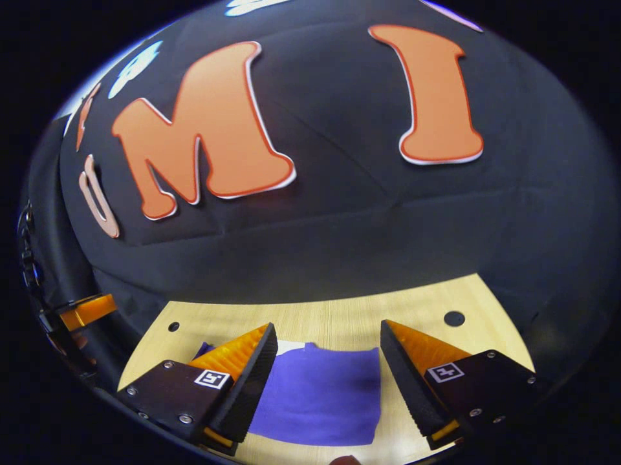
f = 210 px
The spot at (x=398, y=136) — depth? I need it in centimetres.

23.7

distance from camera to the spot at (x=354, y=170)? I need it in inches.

11.0

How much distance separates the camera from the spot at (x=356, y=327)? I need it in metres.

0.432

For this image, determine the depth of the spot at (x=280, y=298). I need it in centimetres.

53.4

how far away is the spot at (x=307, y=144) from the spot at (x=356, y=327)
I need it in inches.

17.2

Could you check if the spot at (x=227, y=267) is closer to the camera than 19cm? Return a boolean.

False

